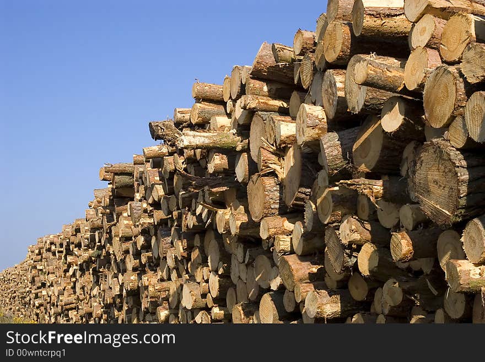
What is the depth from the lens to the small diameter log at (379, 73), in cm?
316.4
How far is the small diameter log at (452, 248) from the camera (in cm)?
297.8
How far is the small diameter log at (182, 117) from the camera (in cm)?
669.9
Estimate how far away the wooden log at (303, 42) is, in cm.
443.4
